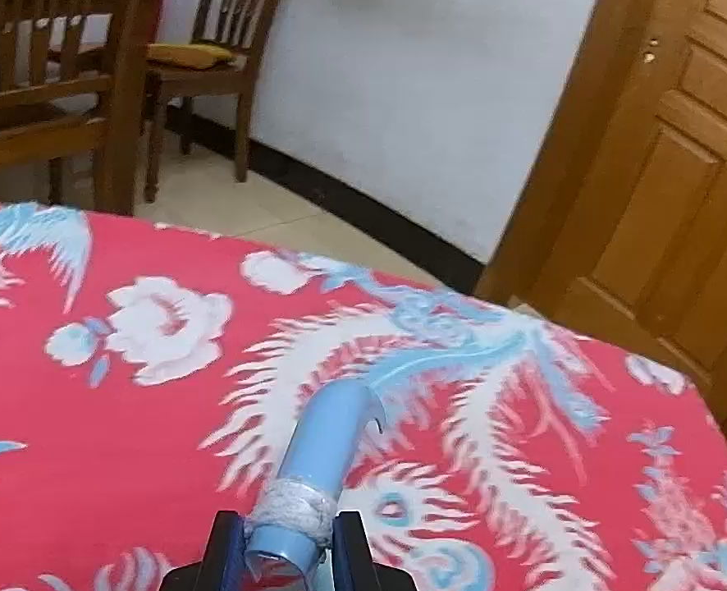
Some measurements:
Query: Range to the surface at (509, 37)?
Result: 122 cm
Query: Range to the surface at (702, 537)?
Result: 21 cm
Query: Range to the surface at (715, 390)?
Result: 127 cm
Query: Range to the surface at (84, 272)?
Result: 23 cm
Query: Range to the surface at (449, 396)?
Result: 24 cm
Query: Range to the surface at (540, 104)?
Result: 123 cm
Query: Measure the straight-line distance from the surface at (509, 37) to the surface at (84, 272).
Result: 133 cm
